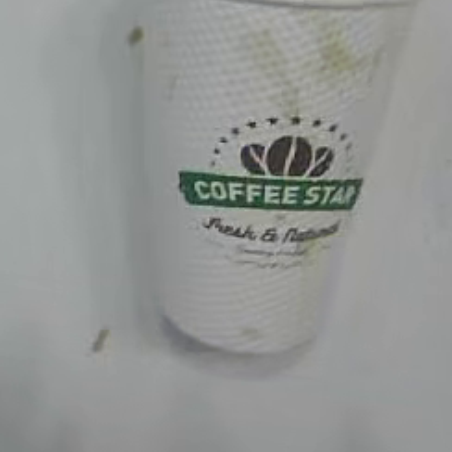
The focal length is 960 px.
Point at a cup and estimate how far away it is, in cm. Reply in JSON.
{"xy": [273, 32], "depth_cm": 23.2}
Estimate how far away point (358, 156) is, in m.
0.26
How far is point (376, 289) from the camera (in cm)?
32.4
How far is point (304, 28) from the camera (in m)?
0.23
